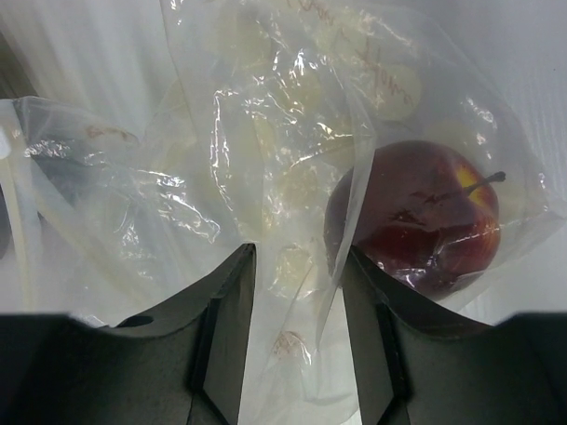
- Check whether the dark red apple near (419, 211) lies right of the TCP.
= Yes
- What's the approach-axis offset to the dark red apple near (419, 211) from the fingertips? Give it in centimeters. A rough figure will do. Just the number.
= 2
